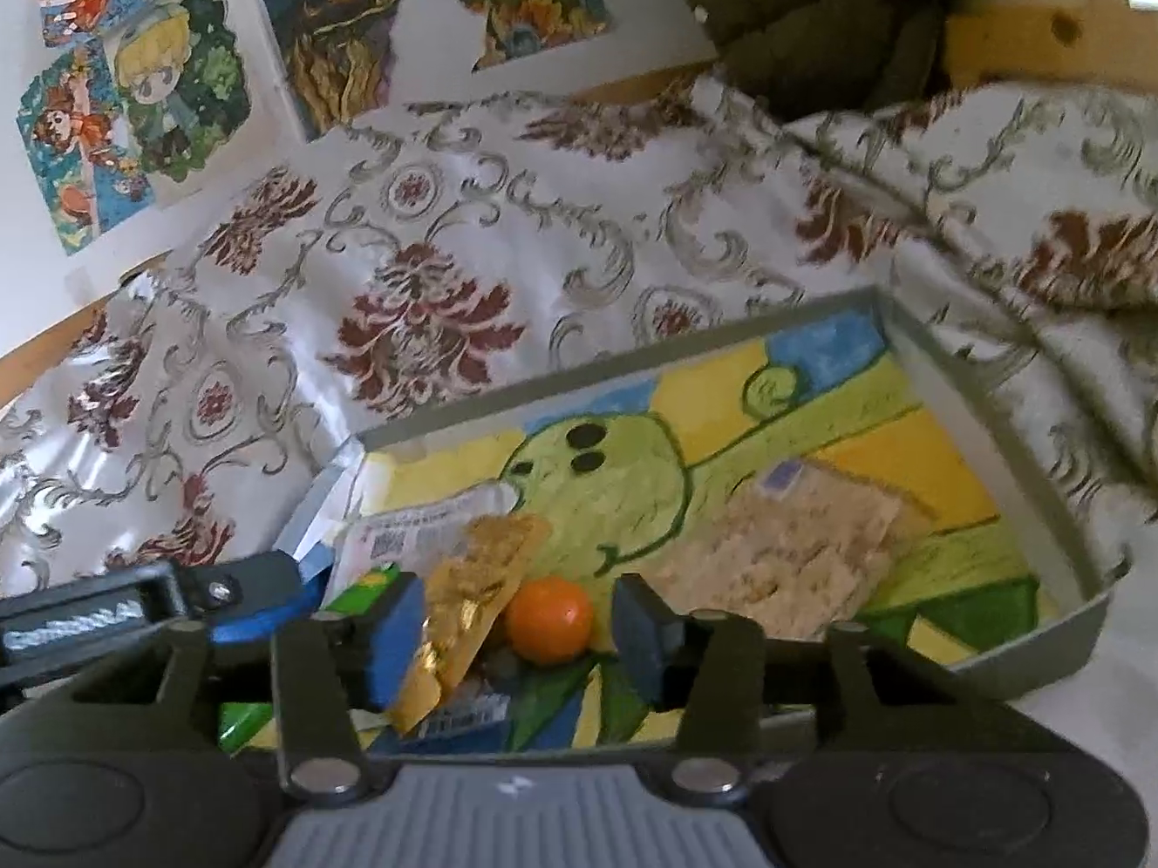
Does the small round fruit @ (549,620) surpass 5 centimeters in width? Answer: nope
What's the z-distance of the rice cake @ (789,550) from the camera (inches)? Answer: 8.4 inches or so.
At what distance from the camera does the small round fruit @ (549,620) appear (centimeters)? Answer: 23.3 centimeters or so.
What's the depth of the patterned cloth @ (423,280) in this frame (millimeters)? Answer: About 540 millimeters.
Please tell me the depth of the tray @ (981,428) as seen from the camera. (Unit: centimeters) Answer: Close to 21.5 centimeters.
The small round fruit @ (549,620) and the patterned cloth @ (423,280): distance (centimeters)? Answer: Estimated: 37.7 centimeters.
